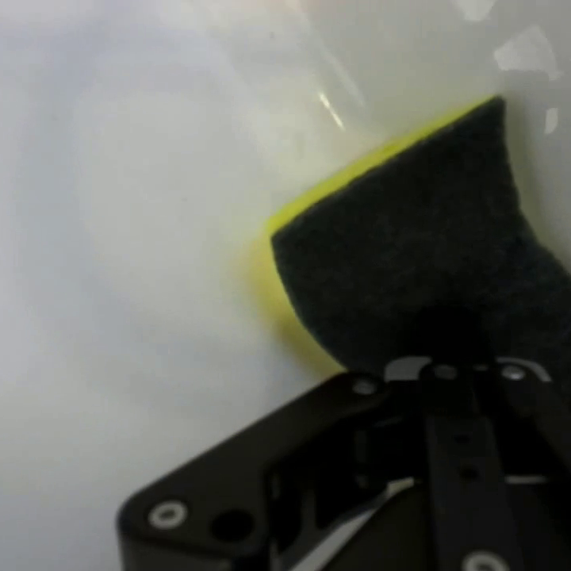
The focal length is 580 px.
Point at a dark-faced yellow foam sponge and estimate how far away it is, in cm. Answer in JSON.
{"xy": [419, 272], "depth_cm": 16.6}
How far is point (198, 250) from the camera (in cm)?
18.6
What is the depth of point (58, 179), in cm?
18.0
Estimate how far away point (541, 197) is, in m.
0.165
